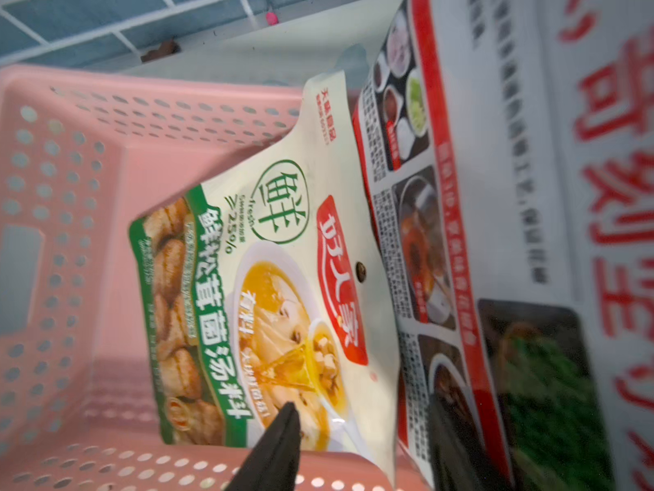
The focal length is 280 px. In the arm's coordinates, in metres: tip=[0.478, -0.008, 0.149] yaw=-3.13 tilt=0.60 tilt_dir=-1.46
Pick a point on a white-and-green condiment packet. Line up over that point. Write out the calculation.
White-and-green condiment packet: pixel (259, 275)
Going straight down, the gripper lands at: (363, 387)
Gap right in the image: about -0.062 m
Gap up in the image: about 0.047 m
Image right, in the arm's axes = (cos(yaw), sin(yaw)) = (cos(-3.13), sin(-3.13)) = (-1.000, -0.012)
Image up, in the arm's axes = (-sin(yaw), cos(yaw)) = (0.012, -1.000)
Move = gap right * image right + gap up * image up = -0.062 * (-1.000, -0.012) + 0.047 * (0.012, -1.000) = (0.063, -0.046) m
Goal = tip + move = (0.478, -0.008) + (0.063, -0.046) = (0.541, -0.054) m
Distance to move = sqrt(0.063^2 + (-0.046)^2) = 0.078 m
Lined up to begin with (within 0.02 m)? 0.078 >= 0.02, so no
